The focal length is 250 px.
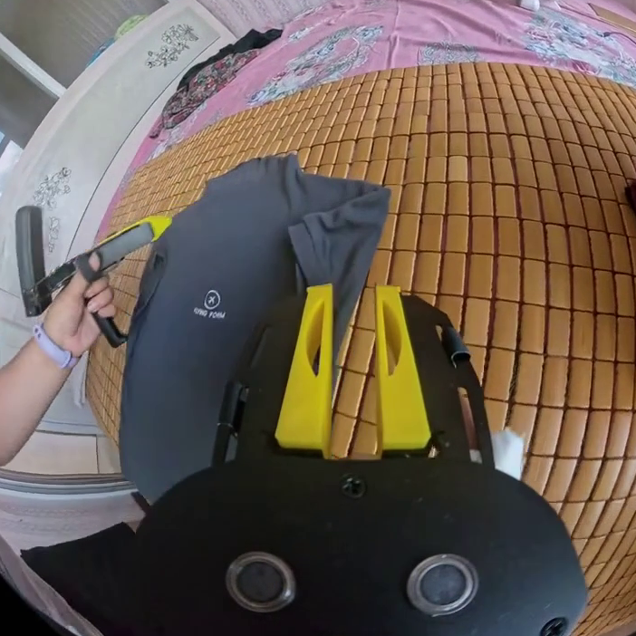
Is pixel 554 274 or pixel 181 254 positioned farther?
pixel 181 254

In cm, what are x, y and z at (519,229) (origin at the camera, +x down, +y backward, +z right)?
(-8.3, -18.8, 19.7)

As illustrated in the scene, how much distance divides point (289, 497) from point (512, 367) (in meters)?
0.213

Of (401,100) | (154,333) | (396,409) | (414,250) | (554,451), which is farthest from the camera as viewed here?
(154,333)

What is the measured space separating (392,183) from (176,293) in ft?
1.311

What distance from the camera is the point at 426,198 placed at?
24.3 cm

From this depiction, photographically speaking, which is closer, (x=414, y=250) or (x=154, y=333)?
(x=414, y=250)

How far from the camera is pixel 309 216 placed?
1.015 ft

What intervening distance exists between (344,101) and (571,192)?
394mm

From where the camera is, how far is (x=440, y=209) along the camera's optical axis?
233 millimetres

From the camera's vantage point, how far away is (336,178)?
0.998 ft

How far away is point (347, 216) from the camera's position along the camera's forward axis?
11.09 inches

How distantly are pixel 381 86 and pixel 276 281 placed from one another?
385 millimetres

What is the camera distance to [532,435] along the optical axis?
153 millimetres

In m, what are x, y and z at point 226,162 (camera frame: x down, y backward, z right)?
(-0.327, -0.473, -0.210)

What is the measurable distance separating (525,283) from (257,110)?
678 mm

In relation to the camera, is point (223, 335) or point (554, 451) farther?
point (223, 335)

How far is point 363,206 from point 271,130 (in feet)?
1.109

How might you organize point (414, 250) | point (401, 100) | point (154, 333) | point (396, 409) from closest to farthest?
1. point (396, 409)
2. point (414, 250)
3. point (401, 100)
4. point (154, 333)

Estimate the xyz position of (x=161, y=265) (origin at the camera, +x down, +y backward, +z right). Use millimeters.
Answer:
(-99, -472, -327)

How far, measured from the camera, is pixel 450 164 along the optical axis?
0.770 ft

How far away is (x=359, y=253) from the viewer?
268mm

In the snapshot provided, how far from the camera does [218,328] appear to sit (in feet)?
1.152
